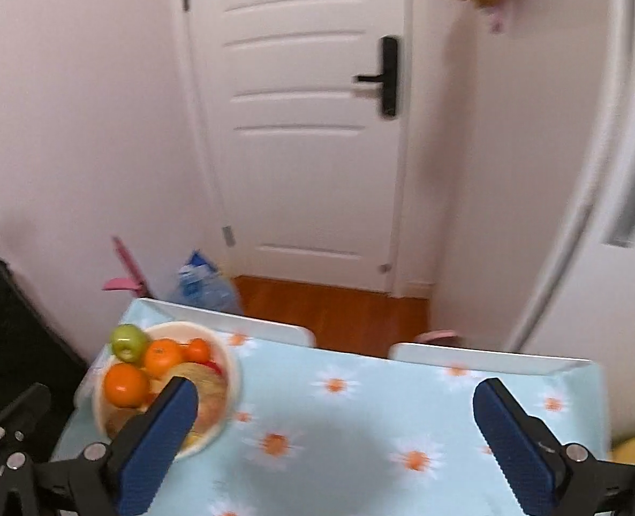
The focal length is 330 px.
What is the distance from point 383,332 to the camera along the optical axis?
134.0 centimetres

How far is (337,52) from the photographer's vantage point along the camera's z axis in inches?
35.83

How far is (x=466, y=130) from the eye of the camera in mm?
897

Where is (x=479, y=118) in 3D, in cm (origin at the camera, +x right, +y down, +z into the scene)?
(40.5, -36.5, 71.1)

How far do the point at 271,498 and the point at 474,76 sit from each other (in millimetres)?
1034

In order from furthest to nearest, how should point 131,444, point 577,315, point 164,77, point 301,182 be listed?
1. point 301,182
2. point 164,77
3. point 577,315
4. point 131,444

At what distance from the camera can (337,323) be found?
4.581 feet

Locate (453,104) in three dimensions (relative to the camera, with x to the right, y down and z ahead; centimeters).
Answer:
(43.0, -50.8, 91.5)

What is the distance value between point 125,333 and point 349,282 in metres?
1.239

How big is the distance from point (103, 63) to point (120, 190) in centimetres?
41.2

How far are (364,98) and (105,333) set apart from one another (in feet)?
3.677

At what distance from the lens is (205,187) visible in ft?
4.413

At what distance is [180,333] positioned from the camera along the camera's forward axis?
1.359 ft

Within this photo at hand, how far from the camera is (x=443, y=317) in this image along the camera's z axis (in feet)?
3.411

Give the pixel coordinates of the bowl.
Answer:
(230,379)

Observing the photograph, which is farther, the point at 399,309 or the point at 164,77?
the point at 399,309

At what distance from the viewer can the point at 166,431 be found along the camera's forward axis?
0.081 metres

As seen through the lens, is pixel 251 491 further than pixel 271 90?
No
